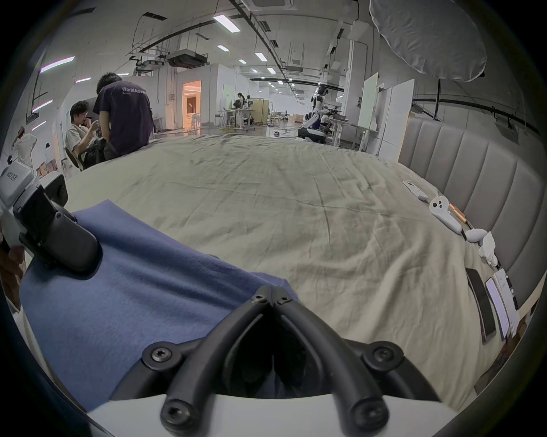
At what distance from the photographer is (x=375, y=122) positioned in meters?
2.676

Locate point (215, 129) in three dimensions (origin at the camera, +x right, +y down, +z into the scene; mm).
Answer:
(-2096, -3212, 5008)

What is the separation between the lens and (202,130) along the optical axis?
16.501ft

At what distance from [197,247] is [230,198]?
0.117m

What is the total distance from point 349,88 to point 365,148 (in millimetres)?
2551

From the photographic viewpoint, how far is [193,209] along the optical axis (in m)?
0.234

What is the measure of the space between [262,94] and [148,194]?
24.631 feet

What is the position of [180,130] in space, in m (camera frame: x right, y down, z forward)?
(-3.814, -3.629, 5.251)

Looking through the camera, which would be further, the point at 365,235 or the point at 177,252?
the point at 365,235

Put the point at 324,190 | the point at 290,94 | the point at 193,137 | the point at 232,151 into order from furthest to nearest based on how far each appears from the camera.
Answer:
1. the point at 290,94
2. the point at 193,137
3. the point at 232,151
4. the point at 324,190

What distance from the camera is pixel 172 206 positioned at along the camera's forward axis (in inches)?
9.26

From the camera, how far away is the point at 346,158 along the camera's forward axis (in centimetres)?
62.6

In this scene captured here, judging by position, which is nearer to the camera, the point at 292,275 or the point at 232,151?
the point at 292,275

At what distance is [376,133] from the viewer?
287.1 cm

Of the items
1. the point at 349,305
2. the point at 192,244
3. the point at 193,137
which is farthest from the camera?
the point at 193,137

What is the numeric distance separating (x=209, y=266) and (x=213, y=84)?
7.730 meters

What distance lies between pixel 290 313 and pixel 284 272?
0.311 ft

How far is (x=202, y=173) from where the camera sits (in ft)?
1.147

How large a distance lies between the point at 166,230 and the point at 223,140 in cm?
67.2

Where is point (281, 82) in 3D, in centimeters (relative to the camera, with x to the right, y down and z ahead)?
(30.3, -577.0, 523.4)

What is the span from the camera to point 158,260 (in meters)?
0.132

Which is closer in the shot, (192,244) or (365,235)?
(192,244)

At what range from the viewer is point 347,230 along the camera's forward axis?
22.9cm
